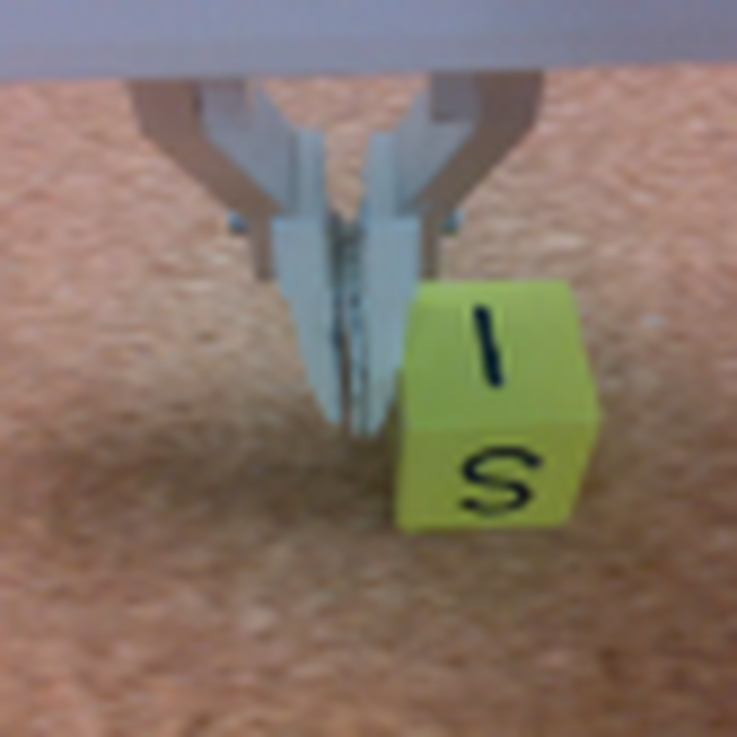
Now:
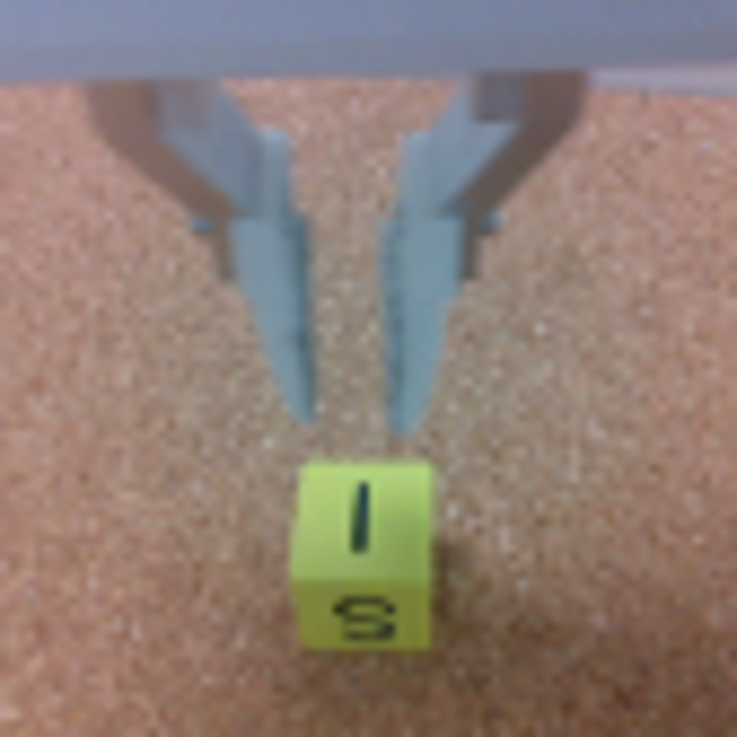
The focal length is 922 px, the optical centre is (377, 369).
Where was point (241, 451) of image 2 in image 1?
hidden
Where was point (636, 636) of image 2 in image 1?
out of view
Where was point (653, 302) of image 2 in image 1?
out of view
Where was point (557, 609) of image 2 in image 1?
out of view
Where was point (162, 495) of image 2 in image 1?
hidden
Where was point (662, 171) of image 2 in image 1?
out of view
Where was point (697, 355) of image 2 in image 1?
out of view
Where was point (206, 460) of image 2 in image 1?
hidden
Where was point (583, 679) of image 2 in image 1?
out of view
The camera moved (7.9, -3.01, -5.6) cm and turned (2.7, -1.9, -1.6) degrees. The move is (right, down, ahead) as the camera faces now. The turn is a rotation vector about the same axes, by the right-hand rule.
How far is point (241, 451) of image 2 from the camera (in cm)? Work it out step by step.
Same point in image 1: hidden, so can't triangulate
Depth: about 28.4 cm
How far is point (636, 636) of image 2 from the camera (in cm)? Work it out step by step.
Same point in image 1: out of view, so can't triangulate
Depth: about 24.4 cm
